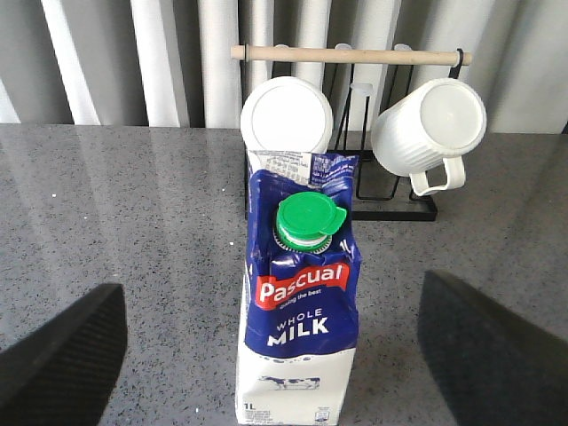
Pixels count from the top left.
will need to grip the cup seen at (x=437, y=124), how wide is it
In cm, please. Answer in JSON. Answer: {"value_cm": 11.1}
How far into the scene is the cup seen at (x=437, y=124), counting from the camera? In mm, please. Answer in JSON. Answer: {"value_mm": 404}
